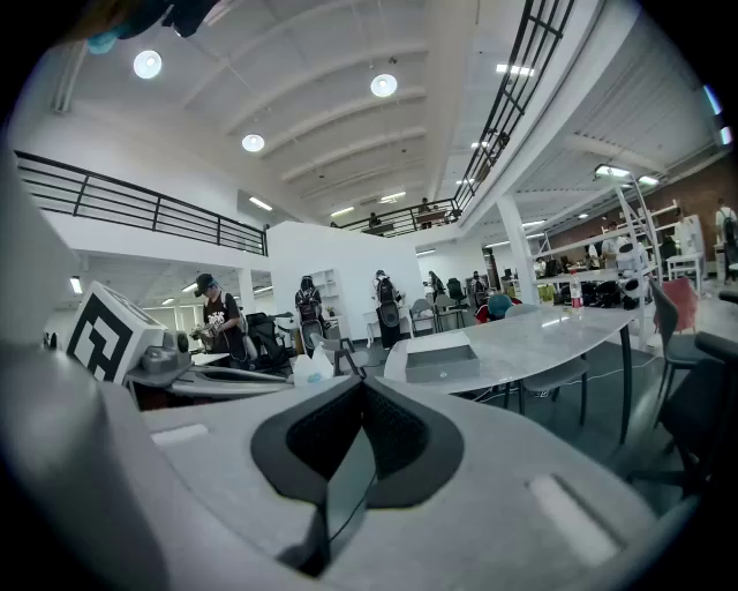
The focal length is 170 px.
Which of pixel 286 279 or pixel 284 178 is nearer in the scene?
pixel 286 279

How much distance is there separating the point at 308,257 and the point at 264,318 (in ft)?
7.359

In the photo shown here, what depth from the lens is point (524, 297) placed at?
260.2 centimetres

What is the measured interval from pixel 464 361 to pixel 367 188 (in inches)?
329.95

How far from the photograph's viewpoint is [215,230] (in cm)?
318.7

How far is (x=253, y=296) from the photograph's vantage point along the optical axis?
389.2cm

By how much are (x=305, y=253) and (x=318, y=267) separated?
1.848 feet

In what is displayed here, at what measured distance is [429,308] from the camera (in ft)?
11.255

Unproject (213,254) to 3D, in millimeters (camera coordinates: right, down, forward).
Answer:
(-3316, -824, 3009)

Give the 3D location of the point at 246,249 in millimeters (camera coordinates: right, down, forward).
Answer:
(-3418, -1207, 4279)

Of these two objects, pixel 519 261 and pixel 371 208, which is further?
pixel 371 208

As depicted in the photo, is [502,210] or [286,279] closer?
[502,210]

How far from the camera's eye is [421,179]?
690.9 cm

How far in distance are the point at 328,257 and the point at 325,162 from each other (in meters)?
4.046

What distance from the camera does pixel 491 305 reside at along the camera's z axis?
129.0cm

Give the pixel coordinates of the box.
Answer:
(441,360)

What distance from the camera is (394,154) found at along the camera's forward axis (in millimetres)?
5441

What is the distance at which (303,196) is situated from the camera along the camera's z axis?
7.082 metres
